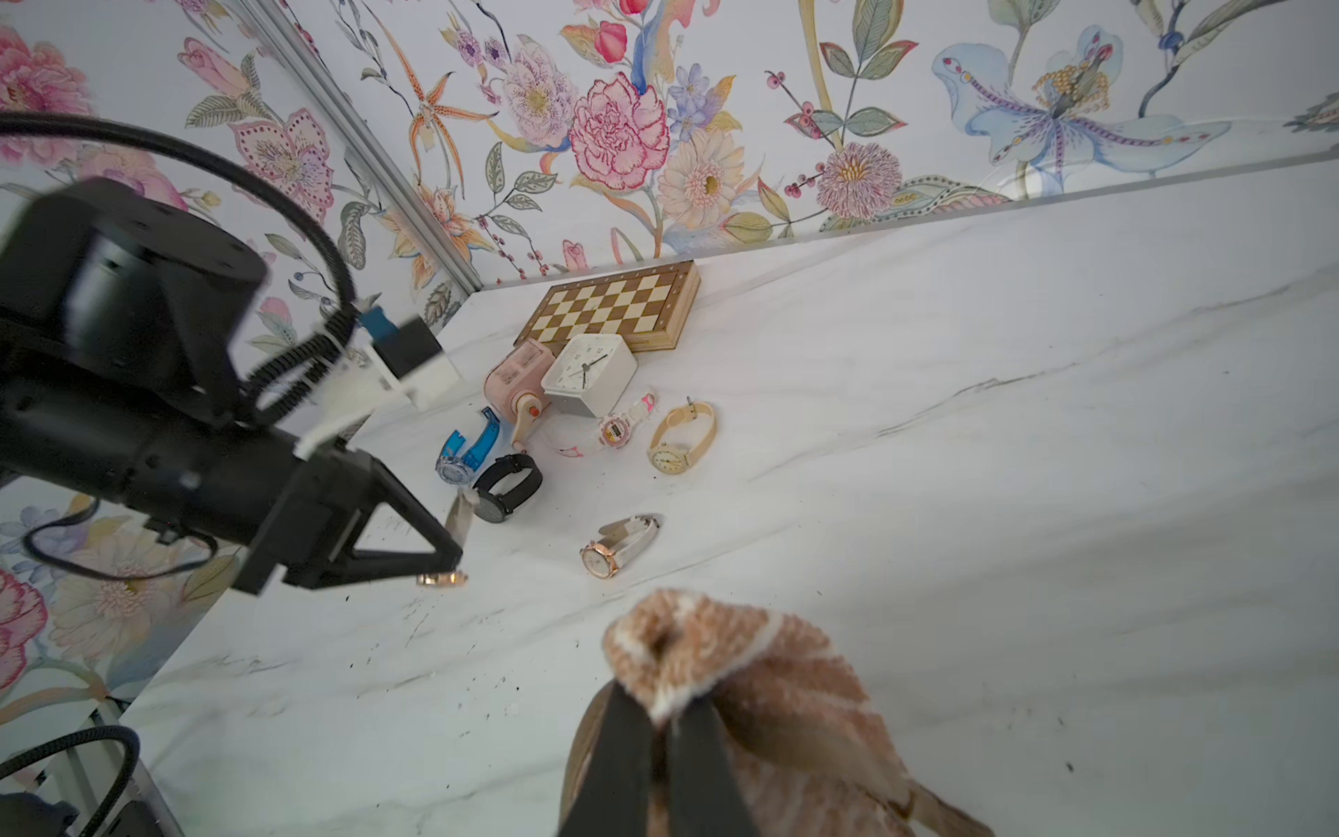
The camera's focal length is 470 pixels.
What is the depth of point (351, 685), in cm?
42.5
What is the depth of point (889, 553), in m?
0.305
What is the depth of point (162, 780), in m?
0.447
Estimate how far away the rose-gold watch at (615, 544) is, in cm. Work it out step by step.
True size: about 6.4 cm
Opposite edges: (587, 569), (648, 515)
Apparent size = sqrt((648 - 587)^2 + (569 - 515)^2) = 81 px
Depth = focal length * true size / apparent size = 470 * 6.4 / 81 = 37.1 cm
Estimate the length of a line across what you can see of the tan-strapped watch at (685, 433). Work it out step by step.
True size: about 7.9 cm
Opposite edges: (659, 469), (708, 404)
Apparent size = sqrt((708 - 659)^2 + (469 - 404)^2) = 81 px
